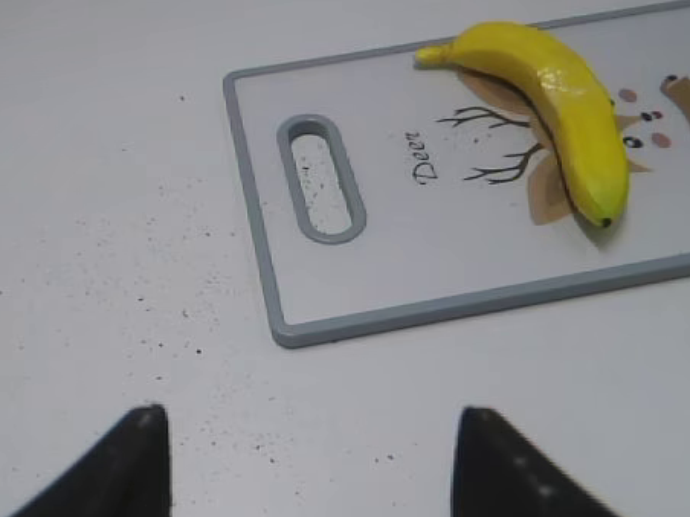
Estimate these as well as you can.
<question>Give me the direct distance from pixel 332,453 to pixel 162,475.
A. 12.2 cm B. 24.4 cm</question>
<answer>B</answer>
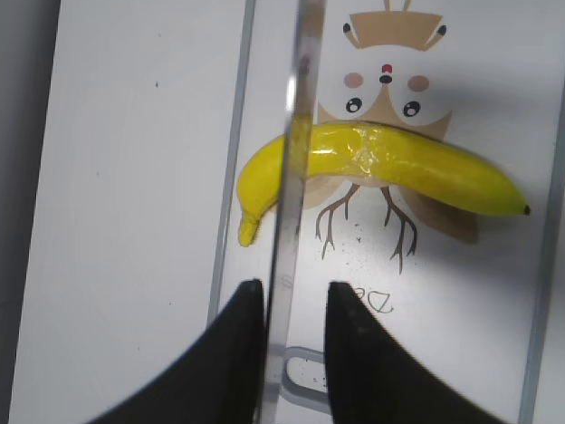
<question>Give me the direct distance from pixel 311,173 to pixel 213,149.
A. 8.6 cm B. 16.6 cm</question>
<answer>A</answer>
